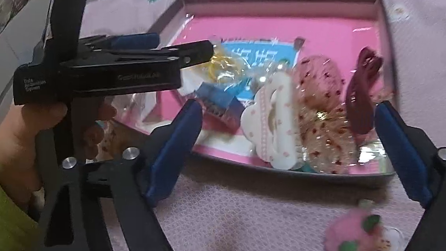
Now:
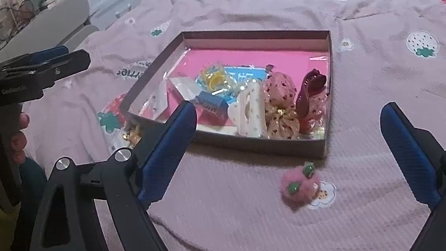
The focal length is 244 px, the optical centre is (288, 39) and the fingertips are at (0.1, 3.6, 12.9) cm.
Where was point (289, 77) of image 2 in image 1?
[333, 62]
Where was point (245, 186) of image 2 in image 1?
[269, 233]
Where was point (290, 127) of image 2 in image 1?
[339, 146]
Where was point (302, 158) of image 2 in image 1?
[355, 190]
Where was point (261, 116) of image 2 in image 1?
[295, 130]
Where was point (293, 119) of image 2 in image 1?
[343, 131]
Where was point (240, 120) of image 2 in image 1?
[261, 136]
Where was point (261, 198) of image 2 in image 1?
out of view
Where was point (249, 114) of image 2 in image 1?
[275, 126]
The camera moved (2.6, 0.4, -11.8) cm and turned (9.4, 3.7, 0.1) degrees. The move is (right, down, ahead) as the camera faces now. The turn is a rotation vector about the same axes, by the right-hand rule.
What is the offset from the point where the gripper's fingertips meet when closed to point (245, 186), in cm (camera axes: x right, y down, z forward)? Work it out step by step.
In image 1: (269, 233)
Lens distortion: too large to triangulate
Depth by eye ≈ 23.0 cm
Right of the camera ≈ -4.7 cm
Down from the camera ≈ 16.2 cm
Offset = (right, down, depth) - fingertips = (-4.7, 16.2, 23.0) - (0.1, 3.6, 12.9) = (-4.8, 12.6, 10.1) cm
Is that point where the fingertips would close? no
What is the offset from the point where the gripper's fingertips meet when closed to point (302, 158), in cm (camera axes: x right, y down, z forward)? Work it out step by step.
In image 1: (355, 190)
Lens distortion: too large to triangulate
Depth by eye ≈ 25.6 cm
Right of the camera ≈ 1.7 cm
Down from the camera ≈ 13.8 cm
Offset = (right, down, depth) - fingertips = (1.7, 13.8, 25.6) - (0.1, 3.6, 12.9) = (1.6, 10.2, 12.7) cm
Is that point where the fingertips would close? no
